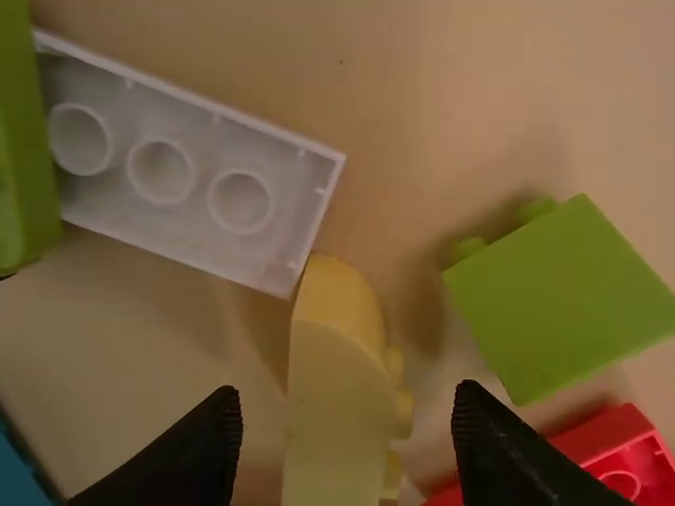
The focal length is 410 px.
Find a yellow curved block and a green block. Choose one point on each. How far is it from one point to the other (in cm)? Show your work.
Yellow curved block: at (339, 421), depth ≈ 7.5 cm
Green block: at (570, 299), depth ≈ 7.7 cm
Gap across the image ≈ 4.9 cm
Depth gap = 7.7 - 7.5 = 0.2 cm
Distance = sqrt(gap across the image^2 + depth gap^2) = sqrt(4.9^2 + 0.2^2) = 4.9 cm
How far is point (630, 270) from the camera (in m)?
0.074
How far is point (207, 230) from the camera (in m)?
0.084
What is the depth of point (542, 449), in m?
0.063
